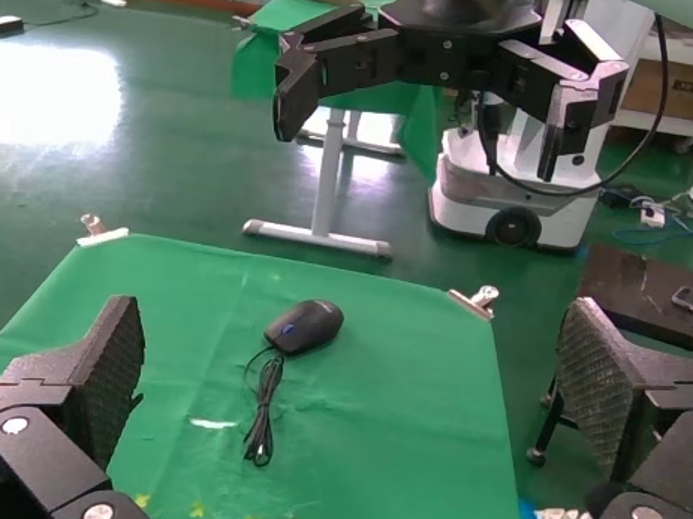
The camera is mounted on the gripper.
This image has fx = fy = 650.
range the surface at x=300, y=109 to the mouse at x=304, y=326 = 513 millimetres
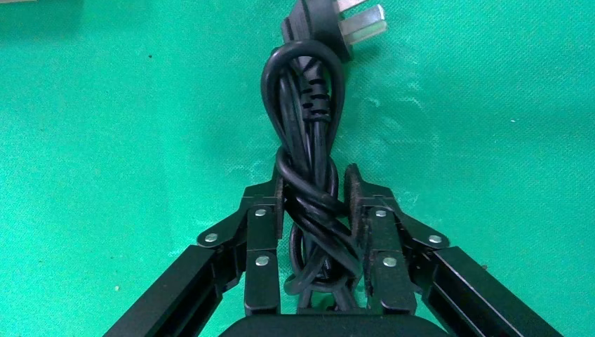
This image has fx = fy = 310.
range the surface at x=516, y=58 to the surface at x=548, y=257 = 101 millimetres
